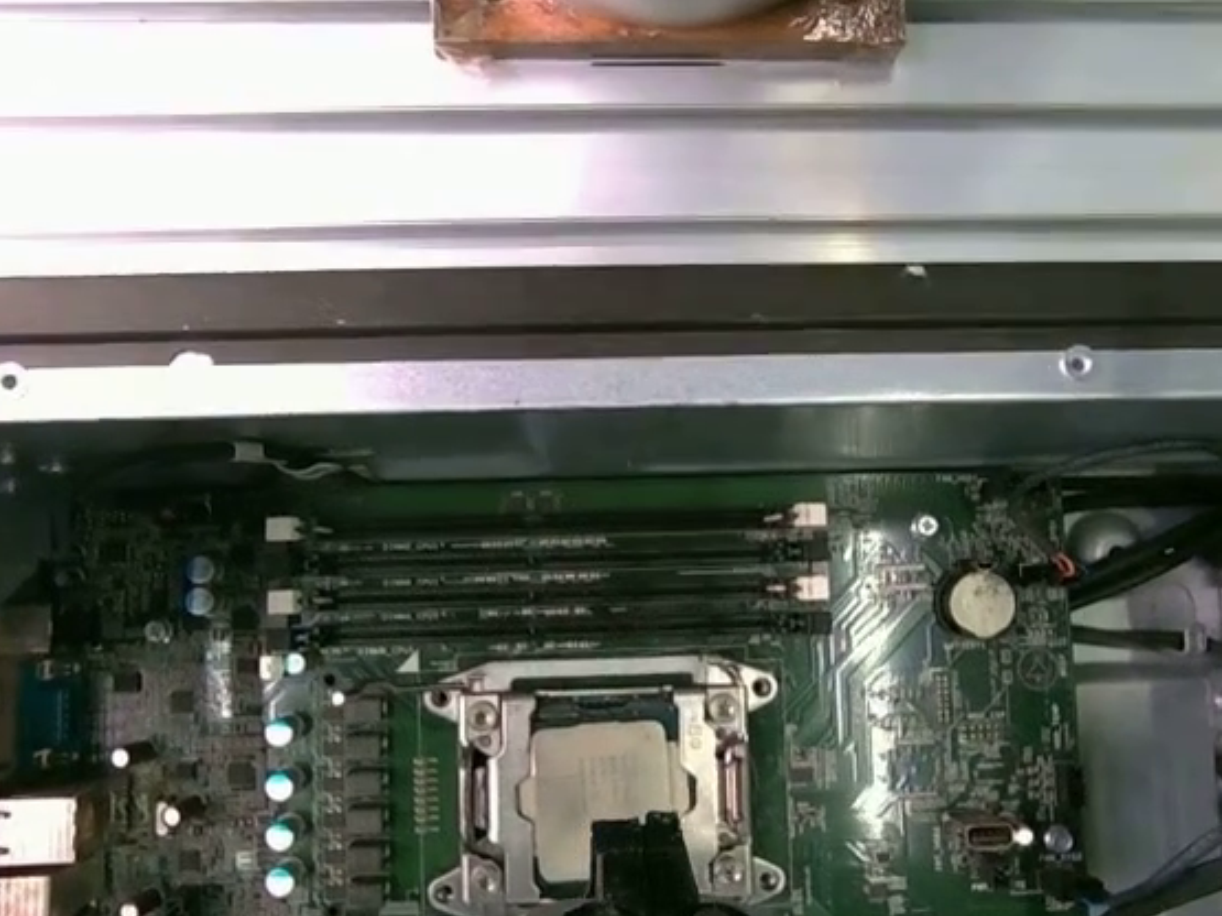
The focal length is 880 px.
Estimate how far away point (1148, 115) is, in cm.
29.4
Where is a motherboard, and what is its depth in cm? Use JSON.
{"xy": [359, 710], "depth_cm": 24.6}
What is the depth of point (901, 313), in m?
0.112
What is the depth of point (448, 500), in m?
0.257
